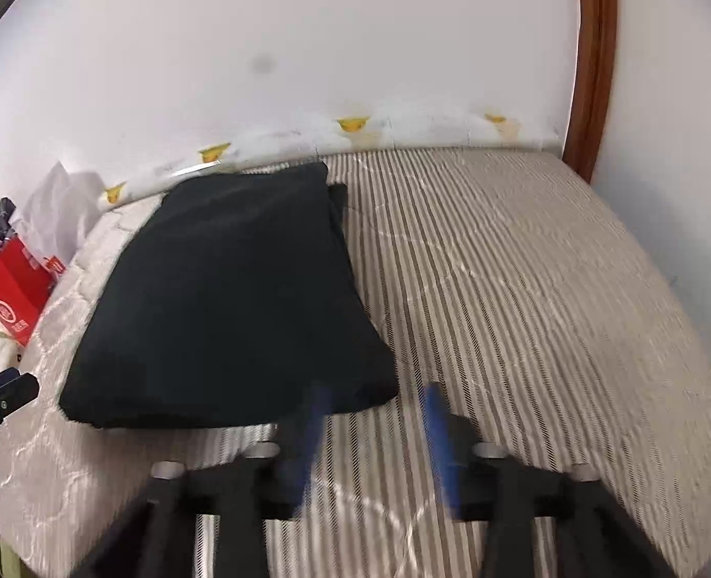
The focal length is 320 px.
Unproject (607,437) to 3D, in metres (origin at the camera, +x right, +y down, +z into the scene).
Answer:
(0.179, 0.105, 0.157)

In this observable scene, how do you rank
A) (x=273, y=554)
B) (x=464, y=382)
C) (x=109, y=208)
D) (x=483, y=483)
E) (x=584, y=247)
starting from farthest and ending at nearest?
(x=109, y=208)
(x=584, y=247)
(x=464, y=382)
(x=273, y=554)
(x=483, y=483)

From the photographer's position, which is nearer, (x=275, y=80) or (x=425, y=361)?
(x=425, y=361)

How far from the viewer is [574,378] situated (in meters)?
0.195

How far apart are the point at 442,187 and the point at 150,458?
42.7 cm

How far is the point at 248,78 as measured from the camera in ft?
1.379

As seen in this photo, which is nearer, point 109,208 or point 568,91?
point 568,91

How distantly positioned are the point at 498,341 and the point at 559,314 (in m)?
0.070

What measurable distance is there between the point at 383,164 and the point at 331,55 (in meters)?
0.205

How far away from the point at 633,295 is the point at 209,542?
0.424 m

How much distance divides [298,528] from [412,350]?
0.148 m

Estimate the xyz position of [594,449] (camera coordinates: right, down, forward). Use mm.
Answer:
(165, 110, 154)

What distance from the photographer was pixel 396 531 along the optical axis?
0.145 meters

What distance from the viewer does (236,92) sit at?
1.428 feet

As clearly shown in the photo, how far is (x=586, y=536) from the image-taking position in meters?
0.038

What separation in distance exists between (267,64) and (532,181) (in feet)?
1.462

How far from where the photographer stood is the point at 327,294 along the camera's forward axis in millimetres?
212

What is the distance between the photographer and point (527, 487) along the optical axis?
0.188 feet

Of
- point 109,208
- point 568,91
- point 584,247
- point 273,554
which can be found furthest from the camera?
point 109,208

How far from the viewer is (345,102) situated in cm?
46.3

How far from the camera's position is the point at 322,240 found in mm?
249

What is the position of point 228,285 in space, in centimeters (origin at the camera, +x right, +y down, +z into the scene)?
(-8.9, -0.3, 21.2)

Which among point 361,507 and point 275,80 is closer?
point 361,507
